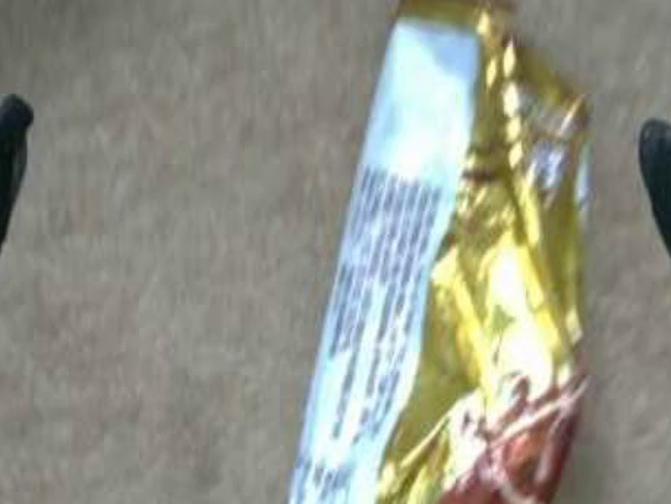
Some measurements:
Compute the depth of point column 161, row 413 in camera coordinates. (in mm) About 230mm
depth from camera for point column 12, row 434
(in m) About 0.232m
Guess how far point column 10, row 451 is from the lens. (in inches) About 9.1in
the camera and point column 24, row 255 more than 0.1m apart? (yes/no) Yes
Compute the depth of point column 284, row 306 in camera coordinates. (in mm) About 233mm
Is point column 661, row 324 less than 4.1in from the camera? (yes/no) No
